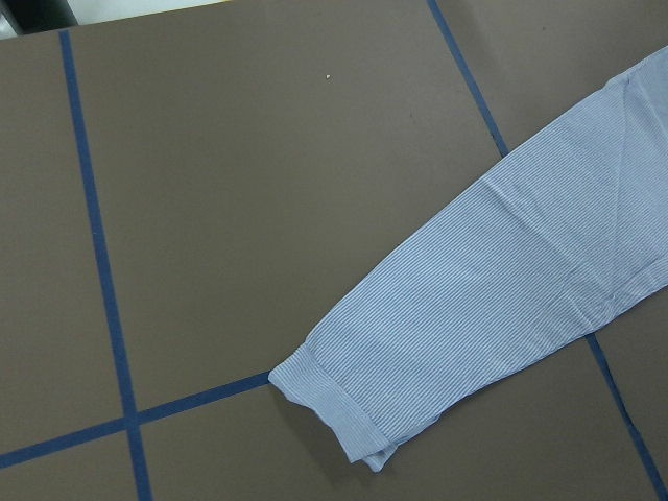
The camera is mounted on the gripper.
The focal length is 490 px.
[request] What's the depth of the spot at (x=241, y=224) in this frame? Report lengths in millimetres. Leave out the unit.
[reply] 446
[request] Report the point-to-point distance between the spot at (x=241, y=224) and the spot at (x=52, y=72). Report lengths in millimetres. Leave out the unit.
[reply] 247
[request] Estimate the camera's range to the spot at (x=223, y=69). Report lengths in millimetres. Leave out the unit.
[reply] 499
